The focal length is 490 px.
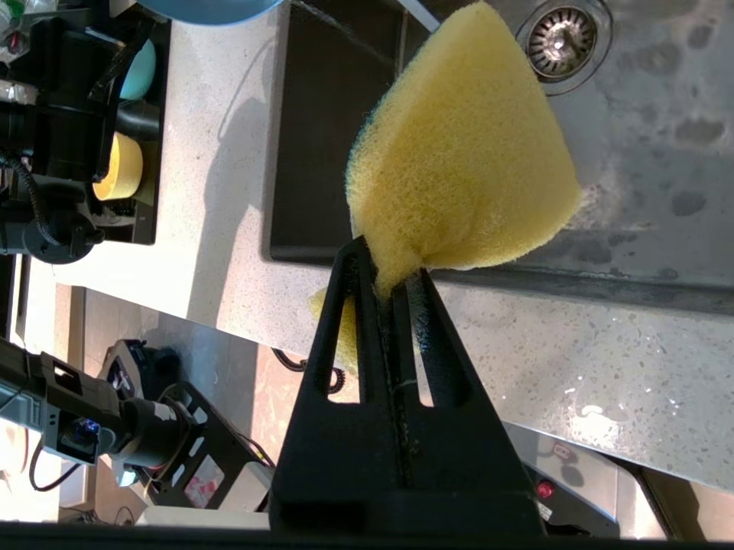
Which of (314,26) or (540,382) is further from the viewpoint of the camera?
(314,26)

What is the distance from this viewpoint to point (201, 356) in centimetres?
245.0

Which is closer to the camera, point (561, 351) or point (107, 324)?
point (561, 351)

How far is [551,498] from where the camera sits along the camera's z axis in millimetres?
924

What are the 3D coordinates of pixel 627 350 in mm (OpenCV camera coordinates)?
(169, 50, 331)

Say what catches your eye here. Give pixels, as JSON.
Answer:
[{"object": "yellow bowl", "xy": [119, 163]}, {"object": "teal bowl", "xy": [142, 69]}, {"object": "yellow sponge", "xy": [459, 152]}]

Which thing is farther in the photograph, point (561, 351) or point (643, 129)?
point (643, 129)

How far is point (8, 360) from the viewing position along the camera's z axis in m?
0.497

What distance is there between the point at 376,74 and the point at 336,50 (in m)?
0.076

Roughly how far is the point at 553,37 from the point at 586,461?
69.1 cm

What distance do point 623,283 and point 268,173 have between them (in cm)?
42.6

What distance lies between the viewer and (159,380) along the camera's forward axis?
8.066ft

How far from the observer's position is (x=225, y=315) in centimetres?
66.1

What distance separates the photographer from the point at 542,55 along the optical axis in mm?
629

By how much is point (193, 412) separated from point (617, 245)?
2.017 feet

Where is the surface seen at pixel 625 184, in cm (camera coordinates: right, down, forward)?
(28.5, -10.0, 56.3)

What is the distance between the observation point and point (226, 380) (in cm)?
228.7

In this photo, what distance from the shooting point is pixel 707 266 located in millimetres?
505
